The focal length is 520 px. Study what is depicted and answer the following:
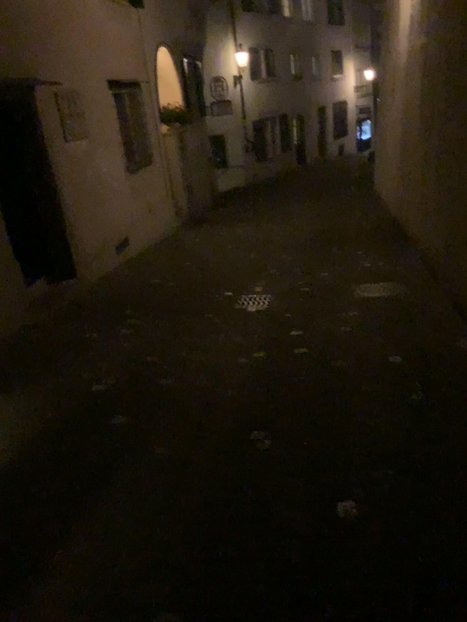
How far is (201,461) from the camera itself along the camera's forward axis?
2.61 metres

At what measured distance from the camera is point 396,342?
3781 mm

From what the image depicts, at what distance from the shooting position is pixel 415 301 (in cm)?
448

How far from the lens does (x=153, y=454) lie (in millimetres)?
2717

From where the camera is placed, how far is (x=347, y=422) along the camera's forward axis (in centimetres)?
277

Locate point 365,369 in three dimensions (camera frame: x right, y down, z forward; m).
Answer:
(0.87, 0.43, 3.38)

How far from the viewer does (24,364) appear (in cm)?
403

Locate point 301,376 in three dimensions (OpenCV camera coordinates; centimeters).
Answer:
(46, 48, 345)

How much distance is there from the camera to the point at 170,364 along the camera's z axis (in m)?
3.88

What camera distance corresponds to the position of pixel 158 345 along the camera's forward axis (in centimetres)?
428

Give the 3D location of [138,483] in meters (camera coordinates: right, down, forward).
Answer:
(-0.45, 0.86, 2.48)

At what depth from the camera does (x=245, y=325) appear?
455 centimetres

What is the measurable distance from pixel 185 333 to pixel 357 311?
152 cm

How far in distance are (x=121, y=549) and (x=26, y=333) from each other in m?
3.23
